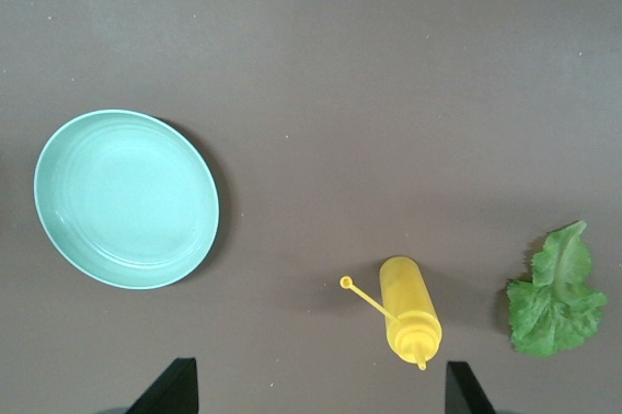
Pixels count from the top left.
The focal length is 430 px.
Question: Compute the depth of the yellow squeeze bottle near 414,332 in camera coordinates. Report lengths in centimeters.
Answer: ~35.2 cm

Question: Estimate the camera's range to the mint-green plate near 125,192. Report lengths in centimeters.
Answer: ~47.3 cm

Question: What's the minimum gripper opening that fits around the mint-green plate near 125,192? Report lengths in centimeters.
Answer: ~19.8 cm

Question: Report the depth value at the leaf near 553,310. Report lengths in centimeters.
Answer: ~49.9 cm

